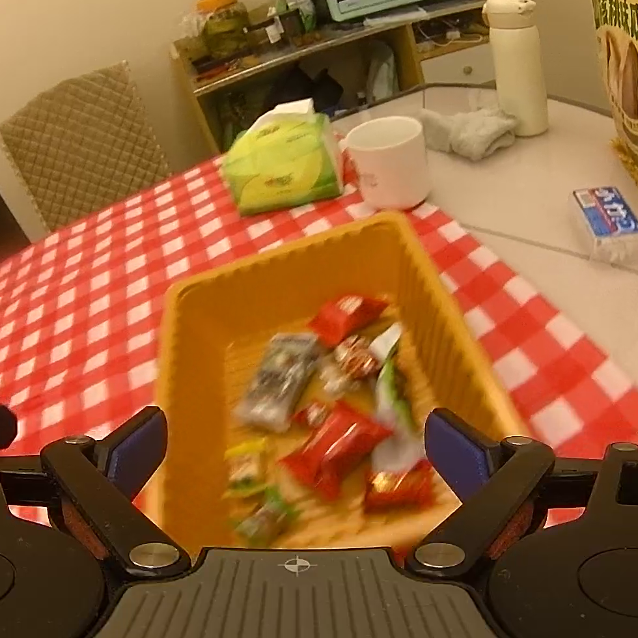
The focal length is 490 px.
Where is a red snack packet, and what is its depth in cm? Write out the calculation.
Pixel: (349, 433)
Endpoints: (304, 484), (363, 415)
Apparent size = sqrt((363 - 304)^2 + (484 - 415)^2) = 91 px
Physical size: about 5.9 cm
Depth = focal length * physical size / apparent size = 490 * 5.9 / 91 = 31.8 cm
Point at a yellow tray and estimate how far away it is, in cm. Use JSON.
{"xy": [223, 316], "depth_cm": 43.0}
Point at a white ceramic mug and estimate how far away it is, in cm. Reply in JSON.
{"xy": [386, 148], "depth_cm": 46.6}
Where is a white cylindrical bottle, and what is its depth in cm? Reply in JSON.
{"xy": [512, 31], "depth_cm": 48.6}
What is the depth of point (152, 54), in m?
1.322
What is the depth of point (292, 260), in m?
0.414
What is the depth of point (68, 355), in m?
0.514
